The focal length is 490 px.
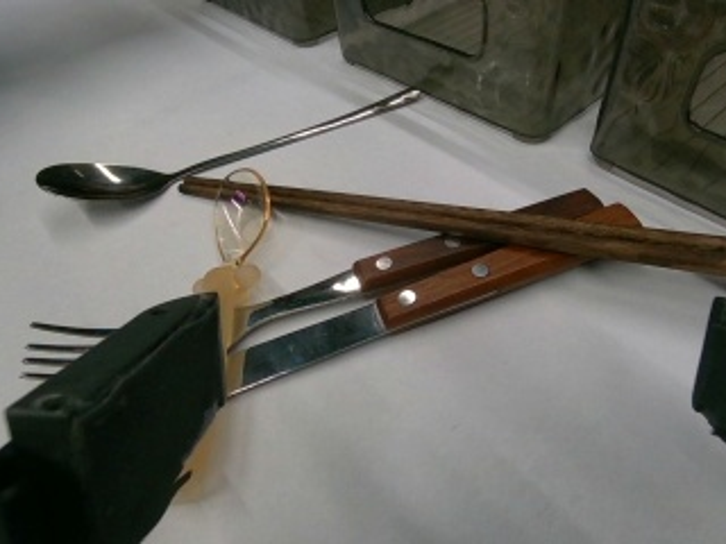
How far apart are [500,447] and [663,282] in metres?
0.09

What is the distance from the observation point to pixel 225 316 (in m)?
0.17

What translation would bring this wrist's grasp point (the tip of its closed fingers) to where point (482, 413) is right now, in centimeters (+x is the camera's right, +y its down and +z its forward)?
(1.6, 3.5, 3.1)

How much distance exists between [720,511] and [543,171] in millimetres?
142

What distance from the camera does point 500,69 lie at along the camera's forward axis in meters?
0.21

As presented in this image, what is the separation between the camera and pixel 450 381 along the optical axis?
15.1 cm

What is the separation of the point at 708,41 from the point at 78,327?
9.40 inches

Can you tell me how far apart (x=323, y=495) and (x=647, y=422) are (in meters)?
0.09

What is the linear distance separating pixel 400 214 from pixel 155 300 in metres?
0.10

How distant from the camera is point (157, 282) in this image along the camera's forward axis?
200 millimetres

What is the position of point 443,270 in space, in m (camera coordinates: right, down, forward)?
(0.029, 0.000, 0.175)

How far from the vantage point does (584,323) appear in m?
0.16

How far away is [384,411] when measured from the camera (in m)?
0.15

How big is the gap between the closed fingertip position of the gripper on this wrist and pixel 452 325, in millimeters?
56

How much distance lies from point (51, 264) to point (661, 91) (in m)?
0.25

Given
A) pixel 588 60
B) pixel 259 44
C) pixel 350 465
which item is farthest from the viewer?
pixel 259 44

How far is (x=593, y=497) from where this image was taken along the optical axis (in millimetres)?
122

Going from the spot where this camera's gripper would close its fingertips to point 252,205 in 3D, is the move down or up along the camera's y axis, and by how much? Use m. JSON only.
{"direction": "up", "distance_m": 0.036}

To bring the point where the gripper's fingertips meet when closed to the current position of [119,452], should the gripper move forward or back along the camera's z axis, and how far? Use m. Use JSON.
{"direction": "back", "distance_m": 0.047}

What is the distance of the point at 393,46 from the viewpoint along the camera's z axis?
259 mm

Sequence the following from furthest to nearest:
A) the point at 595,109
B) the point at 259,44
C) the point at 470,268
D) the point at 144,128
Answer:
the point at 259,44
the point at 144,128
the point at 595,109
the point at 470,268

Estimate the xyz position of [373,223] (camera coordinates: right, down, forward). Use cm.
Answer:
(0.5, -2.0, 20.3)

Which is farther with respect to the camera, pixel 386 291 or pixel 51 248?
pixel 51 248

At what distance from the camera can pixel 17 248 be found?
8.94 inches

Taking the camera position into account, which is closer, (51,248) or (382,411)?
(382,411)

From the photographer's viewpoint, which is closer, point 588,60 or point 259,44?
point 588,60

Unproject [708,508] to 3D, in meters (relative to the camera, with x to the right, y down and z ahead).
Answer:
(0.087, 0.060, 0.116)
